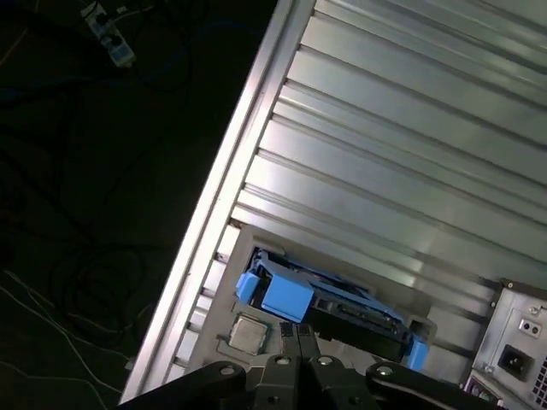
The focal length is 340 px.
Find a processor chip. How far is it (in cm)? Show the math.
Location: (248, 334)
Endpoints: (242, 350), (255, 318)
Size in pixels = sqrt((255 - 242)^2 + (350 - 318)^2) = 35 px
Real size: about 3.5 cm
Depth = focal length * real size / size in pixels = 340 * 3.5 / 35 = 34.0 cm
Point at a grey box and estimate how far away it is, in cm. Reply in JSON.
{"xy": [516, 342], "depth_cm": 33.0}
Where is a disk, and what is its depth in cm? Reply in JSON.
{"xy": [350, 309], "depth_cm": 20.7}
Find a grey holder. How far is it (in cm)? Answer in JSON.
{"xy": [223, 301], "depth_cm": 34.8}
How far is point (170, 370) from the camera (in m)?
0.356
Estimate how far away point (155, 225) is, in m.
1.172
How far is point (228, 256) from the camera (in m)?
0.360
